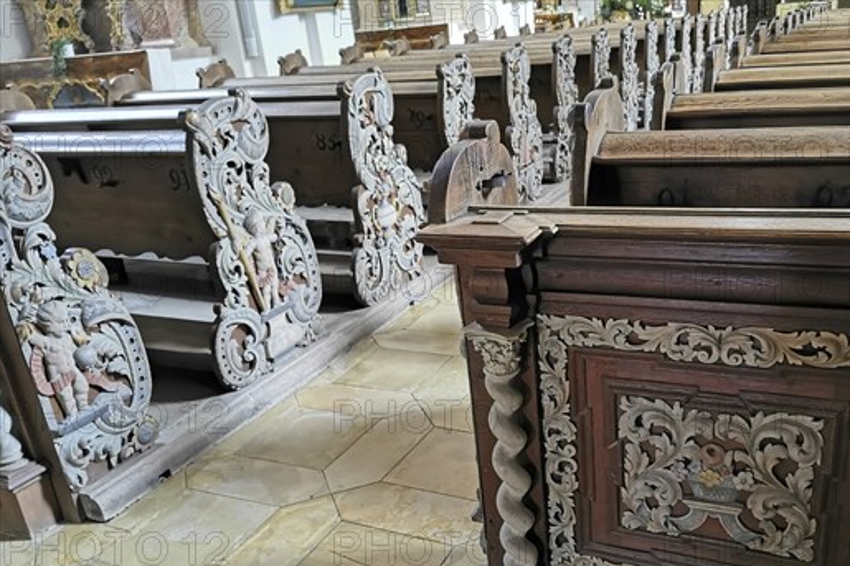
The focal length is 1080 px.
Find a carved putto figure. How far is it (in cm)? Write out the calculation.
Location: (58, 357)
Endpoints: (45, 302), (75, 416)
Size in the image = √((75 − 45)² + (416 − 302)²) = 118 px
Real size ≈ 30.9 cm
Distance from the camera = focal length × real size ÷ size in the image = 1080 × 30.9 ÷ 118 = 282.8 cm
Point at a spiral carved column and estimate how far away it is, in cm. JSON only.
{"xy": [509, 449], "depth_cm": 210.8}
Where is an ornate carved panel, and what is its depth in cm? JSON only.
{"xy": [723, 448], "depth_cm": 199.6}
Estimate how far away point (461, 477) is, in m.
3.001
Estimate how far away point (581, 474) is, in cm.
214.3
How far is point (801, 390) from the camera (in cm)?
188.5
